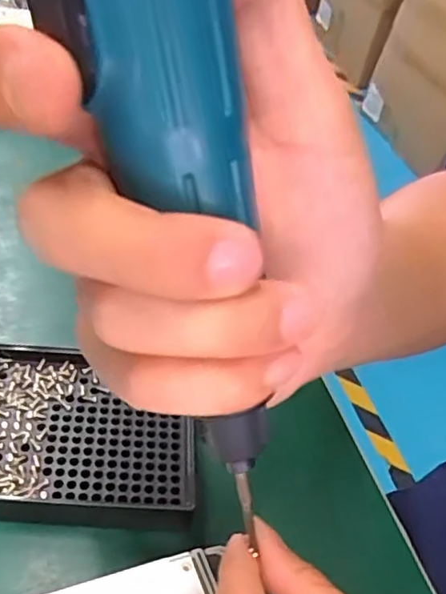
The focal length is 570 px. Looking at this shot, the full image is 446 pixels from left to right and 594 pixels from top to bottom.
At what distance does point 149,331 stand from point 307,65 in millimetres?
72

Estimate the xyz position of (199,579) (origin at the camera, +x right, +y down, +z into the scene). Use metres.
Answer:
(-0.009, 0.113, 0.215)

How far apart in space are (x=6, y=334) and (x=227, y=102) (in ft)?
0.763

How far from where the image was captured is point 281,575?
0.605 feet

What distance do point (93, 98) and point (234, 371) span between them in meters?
0.065

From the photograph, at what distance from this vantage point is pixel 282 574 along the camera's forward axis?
0.185 meters

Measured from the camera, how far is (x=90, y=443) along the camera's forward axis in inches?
10.42

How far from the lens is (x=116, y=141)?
0.126 metres

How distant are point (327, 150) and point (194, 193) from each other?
0.039 meters

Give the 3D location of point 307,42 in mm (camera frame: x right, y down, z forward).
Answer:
(17, -56, 151)

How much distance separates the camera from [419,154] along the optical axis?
1.806 m

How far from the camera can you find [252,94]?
15.4 centimetres

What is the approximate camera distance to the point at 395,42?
192.7 cm

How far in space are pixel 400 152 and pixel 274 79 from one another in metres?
1.791

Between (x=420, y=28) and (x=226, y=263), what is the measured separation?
190.9 cm

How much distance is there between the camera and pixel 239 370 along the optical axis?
139 millimetres

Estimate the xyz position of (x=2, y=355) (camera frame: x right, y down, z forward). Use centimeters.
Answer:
(-11.7, 3.0, 29.0)

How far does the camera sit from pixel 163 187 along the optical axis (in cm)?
13.1
